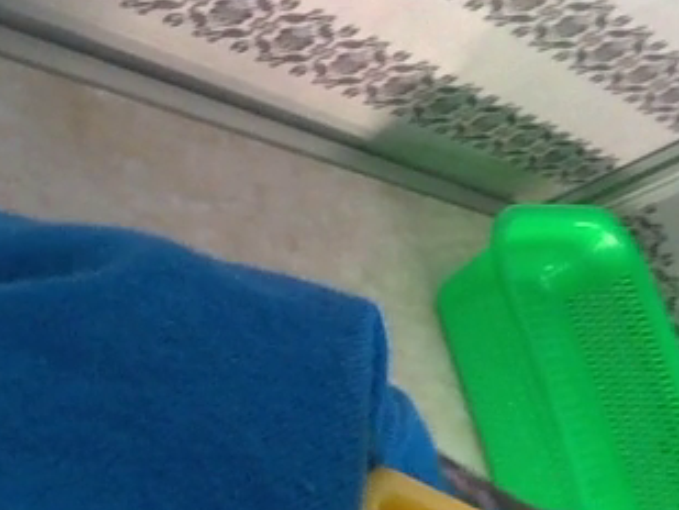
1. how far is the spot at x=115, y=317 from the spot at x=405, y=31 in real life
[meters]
0.608 m.
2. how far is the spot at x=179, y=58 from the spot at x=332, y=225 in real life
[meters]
0.181 m.
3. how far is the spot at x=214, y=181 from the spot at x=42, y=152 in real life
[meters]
0.134 m.
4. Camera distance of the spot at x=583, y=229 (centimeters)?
82.2 cm.
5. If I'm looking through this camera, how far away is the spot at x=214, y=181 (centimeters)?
62.8 cm.
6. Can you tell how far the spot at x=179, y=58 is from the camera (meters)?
0.634 m.
